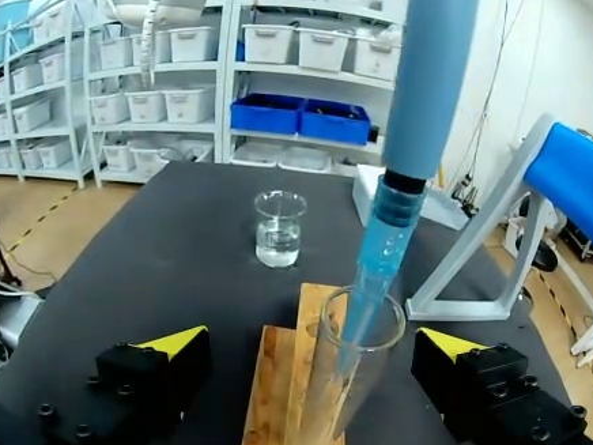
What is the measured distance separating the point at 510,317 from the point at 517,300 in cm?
5.3

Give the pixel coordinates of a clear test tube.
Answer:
[343,383]

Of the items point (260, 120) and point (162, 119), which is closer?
point (260, 120)

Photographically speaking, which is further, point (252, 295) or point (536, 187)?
point (252, 295)

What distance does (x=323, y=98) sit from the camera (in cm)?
208.3

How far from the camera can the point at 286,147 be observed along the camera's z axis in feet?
6.979

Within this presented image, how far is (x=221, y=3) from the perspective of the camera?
50.81 inches

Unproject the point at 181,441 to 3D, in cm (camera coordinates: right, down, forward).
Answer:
(-10.2, 18.3, 17.6)

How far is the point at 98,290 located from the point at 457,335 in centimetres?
45.9

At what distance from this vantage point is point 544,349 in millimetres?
260

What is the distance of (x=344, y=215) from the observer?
1.665 feet

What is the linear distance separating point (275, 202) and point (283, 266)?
0.084 metres

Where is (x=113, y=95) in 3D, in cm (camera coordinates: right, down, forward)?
(-131.7, -90.4, 160.1)

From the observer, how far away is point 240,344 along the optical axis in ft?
0.895

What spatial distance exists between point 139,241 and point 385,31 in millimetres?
1462

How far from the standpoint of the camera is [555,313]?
1274mm

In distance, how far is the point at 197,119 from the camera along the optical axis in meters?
1.746

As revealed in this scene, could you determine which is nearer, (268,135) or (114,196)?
(268,135)
